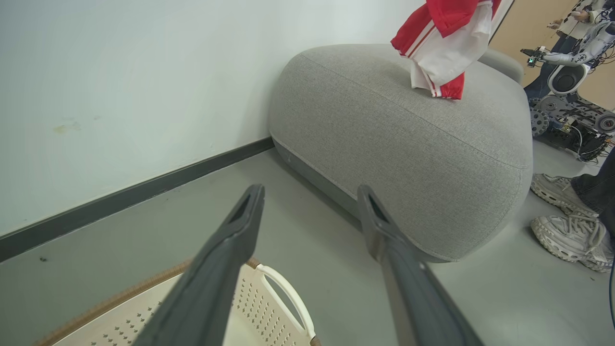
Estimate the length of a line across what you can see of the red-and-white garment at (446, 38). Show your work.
Physical span ≈ 13.4 cm
Endpoints: (407, 19), (480, 56)
Span in pixels = √((480 − 407)² + (56 − 19)²) = 82 px
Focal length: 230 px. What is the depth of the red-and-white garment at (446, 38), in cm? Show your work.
Distance from the camera = focal length × physical span / span in pixels = 230 × 13.4 / 82 = 37.6 cm
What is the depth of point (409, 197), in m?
0.43
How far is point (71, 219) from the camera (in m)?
0.39
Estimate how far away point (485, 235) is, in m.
0.40
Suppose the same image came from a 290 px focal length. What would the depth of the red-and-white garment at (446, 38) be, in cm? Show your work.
Distance from the camera = focal length × physical span / span in pixels = 290 × 13.4 / 82 = 47.4 cm
